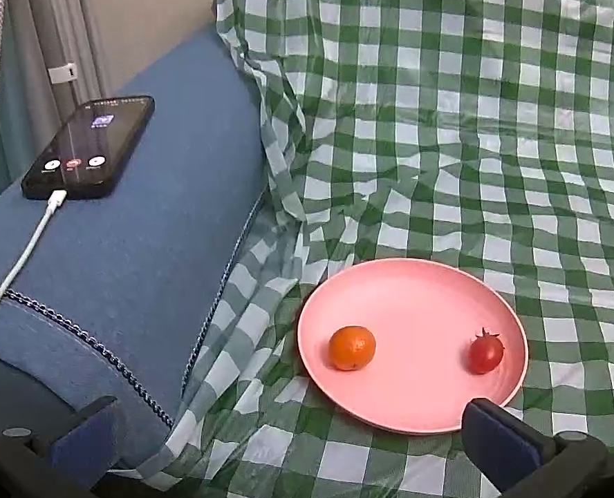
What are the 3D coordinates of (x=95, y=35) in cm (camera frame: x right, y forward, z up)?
(-45.6, 98.3, 47.0)

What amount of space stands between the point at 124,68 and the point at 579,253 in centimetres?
97.4

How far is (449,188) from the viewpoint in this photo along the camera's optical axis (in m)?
0.635

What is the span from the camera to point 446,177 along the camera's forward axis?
0.644 m

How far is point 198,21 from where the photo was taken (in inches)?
37.73

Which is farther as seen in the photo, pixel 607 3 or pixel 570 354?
pixel 607 3

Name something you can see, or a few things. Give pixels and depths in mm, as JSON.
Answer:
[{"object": "phone", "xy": [90, 148], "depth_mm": 381}, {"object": "red cherry tomato", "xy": [486, 353], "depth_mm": 403}, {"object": "small orange fruit", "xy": [351, 347], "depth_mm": 402}, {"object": "pink plate", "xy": [415, 300], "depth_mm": 478}, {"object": "blue cushion", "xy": [118, 245], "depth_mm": 330}]

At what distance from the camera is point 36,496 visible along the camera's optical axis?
6.6cm

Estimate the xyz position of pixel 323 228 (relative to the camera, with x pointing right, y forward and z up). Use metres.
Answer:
(0.017, 0.540, 0.021)

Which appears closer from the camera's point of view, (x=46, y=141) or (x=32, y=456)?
(x=32, y=456)

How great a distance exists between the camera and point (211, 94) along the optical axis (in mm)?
521

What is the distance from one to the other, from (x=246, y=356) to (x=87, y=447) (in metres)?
0.290

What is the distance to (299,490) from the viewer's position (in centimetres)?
33.3

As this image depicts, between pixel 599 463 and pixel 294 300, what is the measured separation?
386 millimetres

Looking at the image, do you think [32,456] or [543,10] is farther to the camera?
[543,10]

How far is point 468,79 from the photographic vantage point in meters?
0.699

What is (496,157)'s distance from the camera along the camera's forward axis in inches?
27.03

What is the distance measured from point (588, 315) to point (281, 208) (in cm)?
34.4
